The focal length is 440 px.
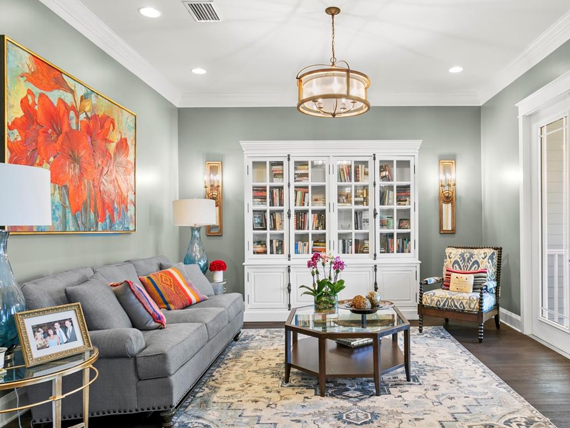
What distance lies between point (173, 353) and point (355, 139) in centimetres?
379

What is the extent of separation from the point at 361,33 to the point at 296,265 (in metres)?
2.82

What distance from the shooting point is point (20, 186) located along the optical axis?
2148 mm

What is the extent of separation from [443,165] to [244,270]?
2.88 meters

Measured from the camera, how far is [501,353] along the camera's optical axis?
12.4 feet

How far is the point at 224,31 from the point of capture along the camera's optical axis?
13.0ft

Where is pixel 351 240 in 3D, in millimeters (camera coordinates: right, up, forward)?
(864, -339, 5556)

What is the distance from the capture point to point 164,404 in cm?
268

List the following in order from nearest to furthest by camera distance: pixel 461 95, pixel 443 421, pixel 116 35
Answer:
pixel 443 421 < pixel 116 35 < pixel 461 95

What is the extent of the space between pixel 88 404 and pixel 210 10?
284cm

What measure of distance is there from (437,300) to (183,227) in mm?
3333

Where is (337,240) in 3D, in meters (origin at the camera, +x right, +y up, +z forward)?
(0.67, -0.33, 5.55)

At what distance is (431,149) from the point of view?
561 centimetres

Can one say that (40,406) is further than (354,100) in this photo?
No

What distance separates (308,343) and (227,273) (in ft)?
7.15

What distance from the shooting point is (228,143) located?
19.4 feet

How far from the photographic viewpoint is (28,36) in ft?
10.4

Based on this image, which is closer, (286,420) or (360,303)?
(286,420)

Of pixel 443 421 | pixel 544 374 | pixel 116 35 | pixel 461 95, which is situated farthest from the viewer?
pixel 461 95

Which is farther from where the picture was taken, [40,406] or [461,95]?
[461,95]

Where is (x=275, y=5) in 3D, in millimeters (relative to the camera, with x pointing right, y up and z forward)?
(-56, 1587, 3426)

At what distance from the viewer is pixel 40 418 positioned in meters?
2.68

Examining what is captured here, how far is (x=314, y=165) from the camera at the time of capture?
221 inches
